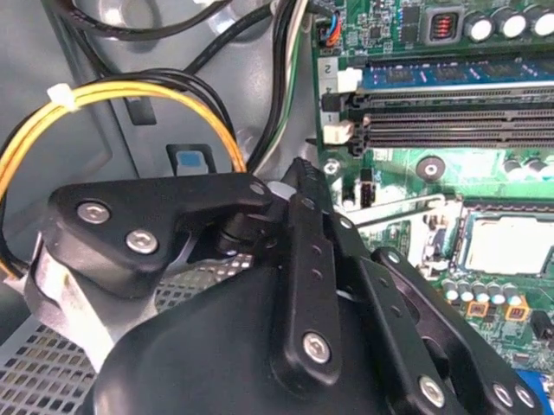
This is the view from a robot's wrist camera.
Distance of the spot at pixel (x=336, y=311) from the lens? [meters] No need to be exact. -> Roughly 0.08 m.
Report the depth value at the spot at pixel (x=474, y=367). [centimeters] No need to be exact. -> Around 9 cm.
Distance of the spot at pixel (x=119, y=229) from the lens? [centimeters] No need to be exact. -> 7 cm, roughly.
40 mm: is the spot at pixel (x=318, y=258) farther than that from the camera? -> Yes.
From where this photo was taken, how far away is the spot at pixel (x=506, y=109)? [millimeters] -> I'd say 125 mm.
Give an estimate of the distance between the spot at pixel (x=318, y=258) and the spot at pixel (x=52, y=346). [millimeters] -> It comes to 94 mm.
